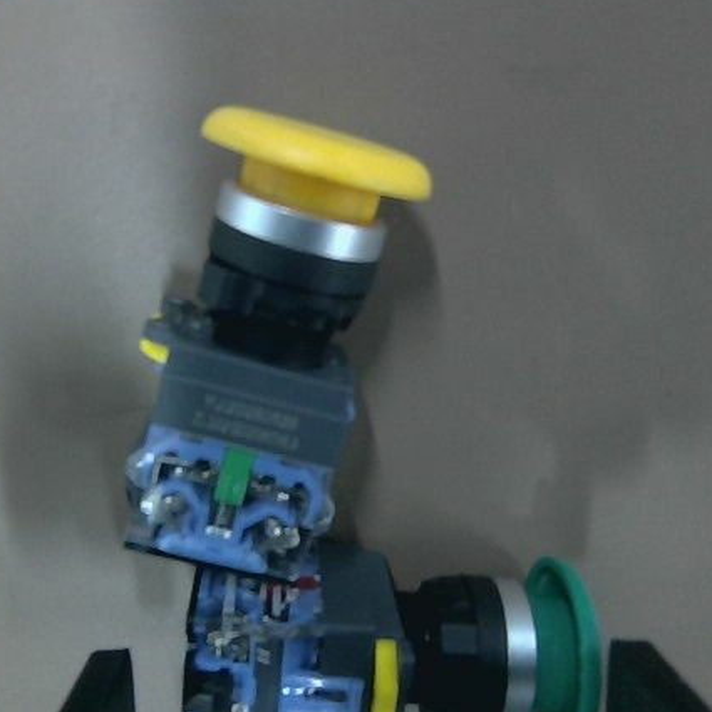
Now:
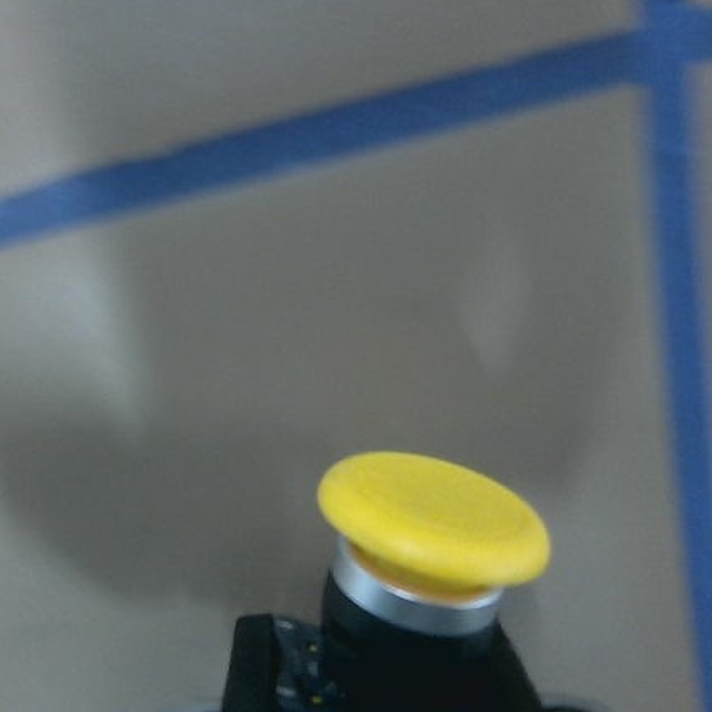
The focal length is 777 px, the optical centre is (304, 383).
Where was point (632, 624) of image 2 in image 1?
out of view
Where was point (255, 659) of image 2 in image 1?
on the gripper
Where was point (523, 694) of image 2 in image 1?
on the gripper
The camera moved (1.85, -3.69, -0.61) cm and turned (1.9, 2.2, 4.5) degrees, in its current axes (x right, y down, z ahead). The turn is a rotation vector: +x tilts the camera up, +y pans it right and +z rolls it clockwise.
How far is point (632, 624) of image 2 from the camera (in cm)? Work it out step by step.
Same point in image 1: out of view, so can't triangulate
Estimated depth ≈ 18.1 cm
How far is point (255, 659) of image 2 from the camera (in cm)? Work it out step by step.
Same point in image 1: it moves with the camera, so can't triangulate
Estimated depth ≈ 13.8 cm
